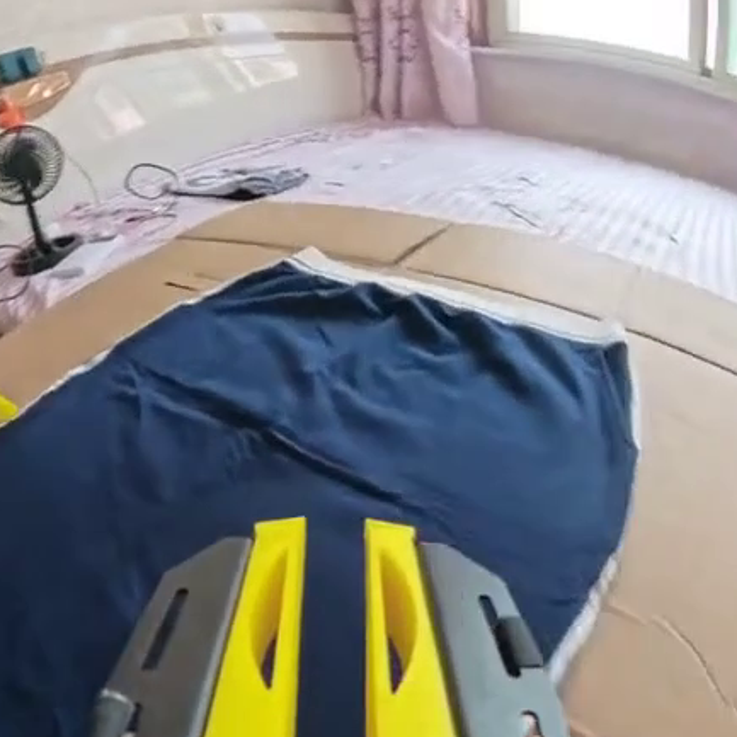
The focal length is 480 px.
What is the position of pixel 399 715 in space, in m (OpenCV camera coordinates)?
(0.006, 0.051, 0.058)

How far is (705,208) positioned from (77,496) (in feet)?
5.584

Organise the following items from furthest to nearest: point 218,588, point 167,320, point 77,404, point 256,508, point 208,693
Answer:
point 167,320
point 77,404
point 256,508
point 218,588
point 208,693

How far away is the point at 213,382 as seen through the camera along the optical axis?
458 millimetres

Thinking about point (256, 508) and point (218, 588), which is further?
point (256, 508)

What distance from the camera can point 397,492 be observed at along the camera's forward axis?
331mm

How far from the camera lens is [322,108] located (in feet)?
6.887

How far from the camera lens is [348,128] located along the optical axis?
204.6 cm

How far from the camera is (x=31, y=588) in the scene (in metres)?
0.272

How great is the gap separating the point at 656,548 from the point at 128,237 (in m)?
1.129

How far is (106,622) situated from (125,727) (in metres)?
0.261

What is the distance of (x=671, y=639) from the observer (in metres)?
0.232

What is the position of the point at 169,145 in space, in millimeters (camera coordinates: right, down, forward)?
(-637, -795, 1522)

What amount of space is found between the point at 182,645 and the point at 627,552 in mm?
315

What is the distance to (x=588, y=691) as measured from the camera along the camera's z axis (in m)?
0.208

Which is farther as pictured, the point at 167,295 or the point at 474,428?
the point at 167,295

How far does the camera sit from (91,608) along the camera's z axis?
0.258 m

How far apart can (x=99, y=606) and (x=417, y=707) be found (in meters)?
0.292

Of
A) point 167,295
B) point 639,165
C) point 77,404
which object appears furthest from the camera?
point 639,165

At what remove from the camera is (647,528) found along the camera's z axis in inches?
12.00

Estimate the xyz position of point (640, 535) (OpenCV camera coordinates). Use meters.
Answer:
(0.198, 0.105, 0.300)

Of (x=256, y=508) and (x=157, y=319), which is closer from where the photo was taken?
(x=256, y=508)

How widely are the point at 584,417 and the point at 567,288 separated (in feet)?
0.991
